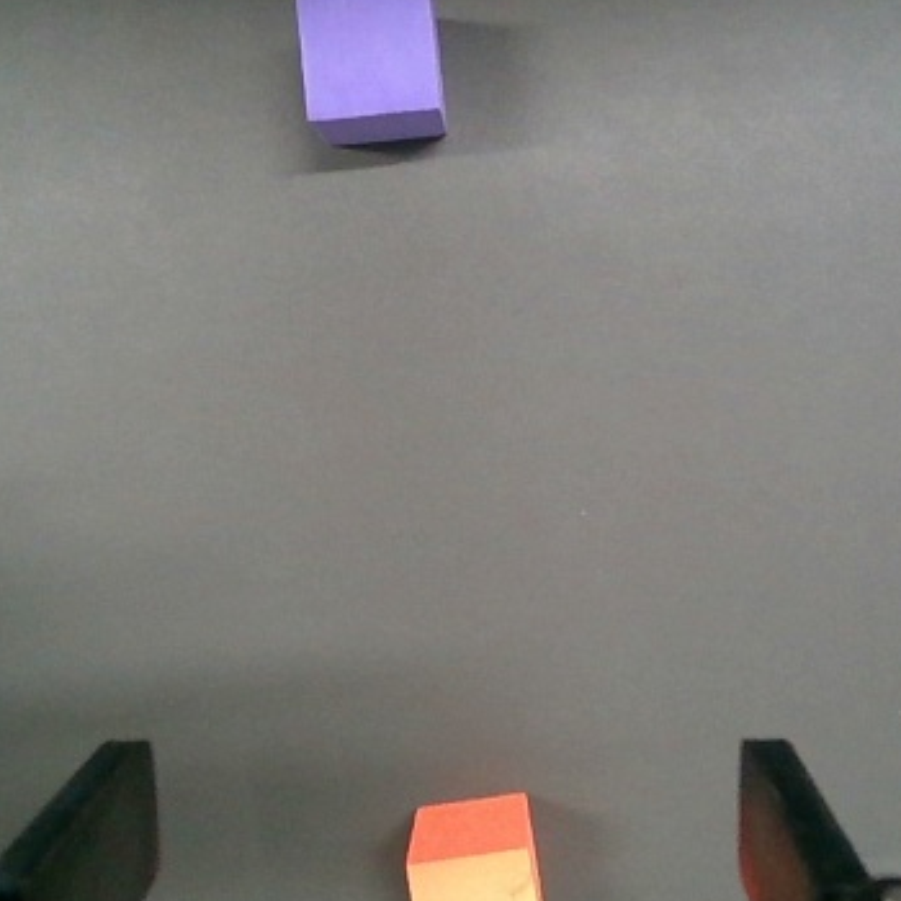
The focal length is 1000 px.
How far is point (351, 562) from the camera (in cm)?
53.0
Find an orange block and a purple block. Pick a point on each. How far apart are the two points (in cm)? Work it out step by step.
Orange block: pixel (477, 889), depth: about 48.7 cm
Purple block: pixel (369, 57), depth: about 44.6 cm
Gap across the image: about 39.6 cm
Depth gap = 48.7 - 44.6 = 4.1 cm
Straight-line distance = sqrt(gap across the image^2 + depth gap^2) = sqrt(39.6^2 + 4.1^2) = 39.8 cm
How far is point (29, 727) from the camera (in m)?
0.540
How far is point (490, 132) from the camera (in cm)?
50.9
